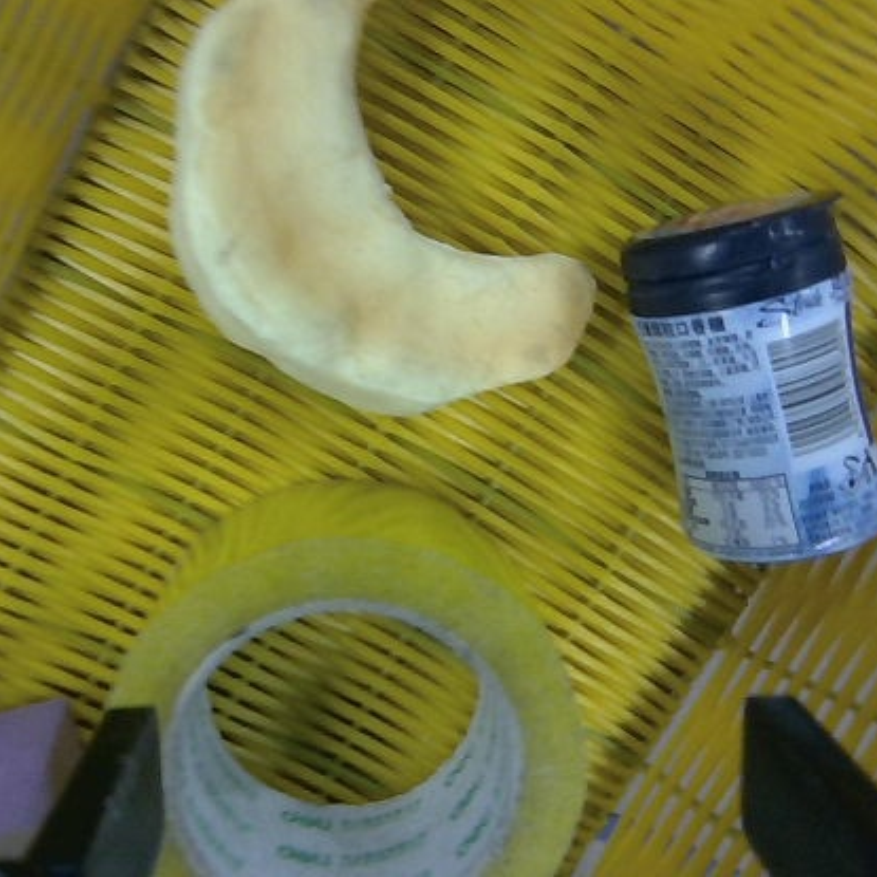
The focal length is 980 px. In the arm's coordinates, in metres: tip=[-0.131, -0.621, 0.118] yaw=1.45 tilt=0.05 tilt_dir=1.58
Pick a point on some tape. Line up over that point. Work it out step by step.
Tape: at (328, 548)
Going straight down, the gripper lands at: (418, 618)
Error right in the picture ~ -0.019 m
Error up in the picture ~ 0.015 m
Picture right, in the arm's axes = (cos(yaw), sin(yaw)) = (cos(1.45), sin(1.45)) = (0.121, 0.993)
Picture up, in the arm's axes = (-sin(yaw), cos(yaw)) = (-0.993, 0.121)
Move = error right * picture right + error up * picture up = -0.019 * (0.121, 0.993) + 0.015 * (-0.993, 0.121) = (-0.017, -0.017) m
Goal = tip + move = (-0.131, -0.621) + (-0.017, -0.017) = (-0.148, -0.638) m
Length of the move = sqrt((-0.017)**2 + (-0.017)**2) = 0.024 m
Lined up already (within 0.02 m)? 0.024 >= 0.02, so no
